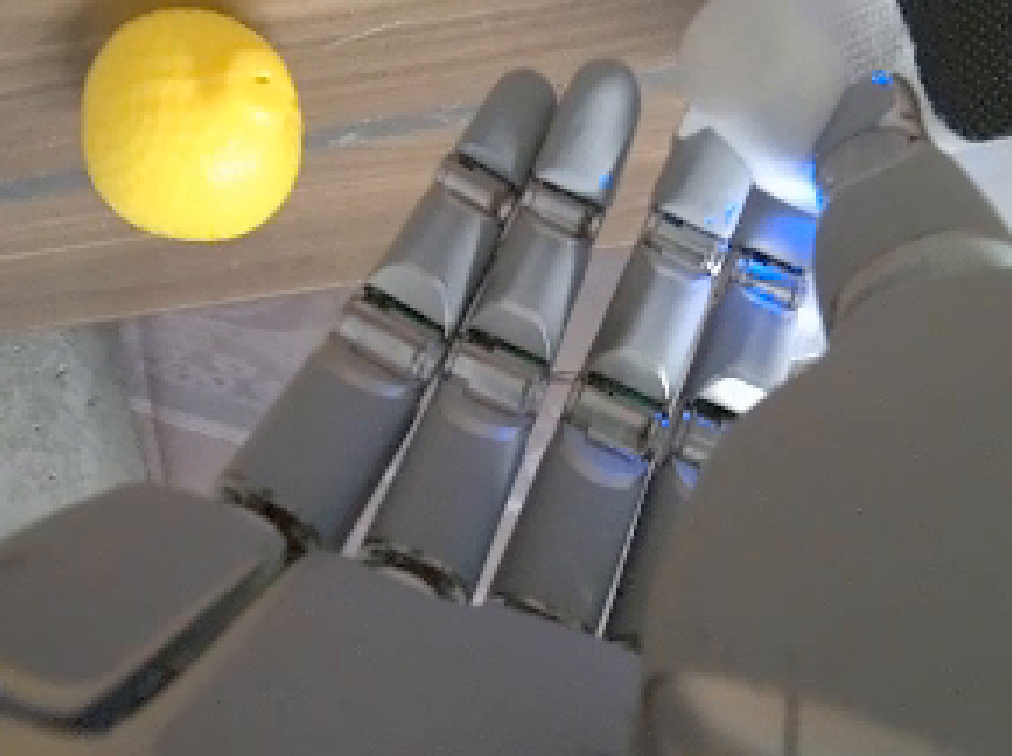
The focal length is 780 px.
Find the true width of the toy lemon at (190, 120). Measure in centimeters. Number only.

6.0

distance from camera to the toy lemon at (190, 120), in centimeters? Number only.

20.7

